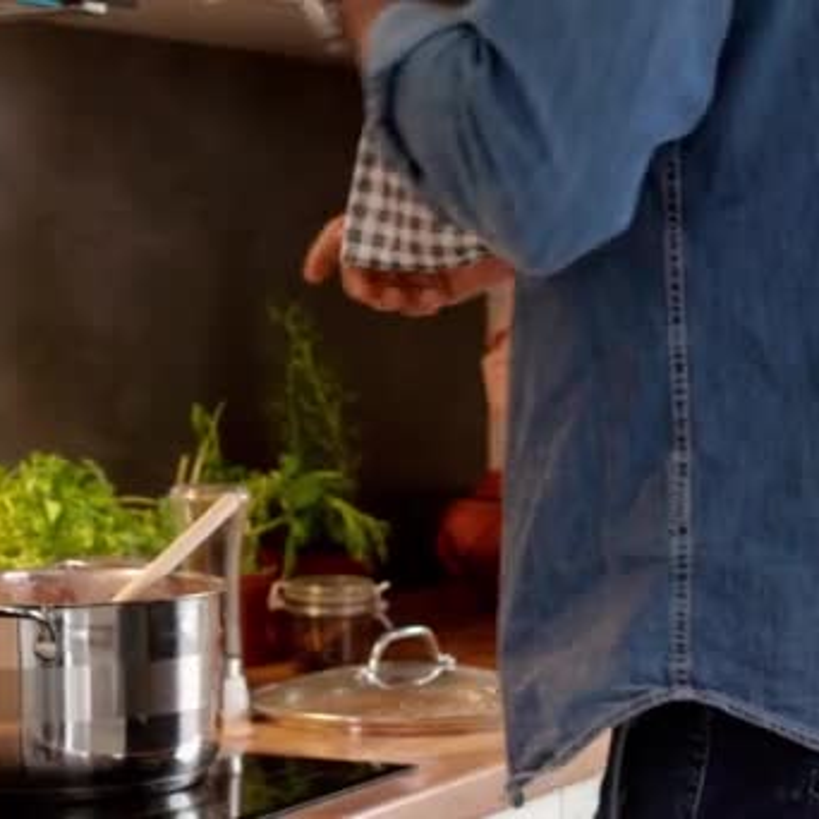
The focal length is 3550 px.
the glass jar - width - 0.10 m
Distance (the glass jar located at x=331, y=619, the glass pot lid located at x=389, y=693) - 0.13 m
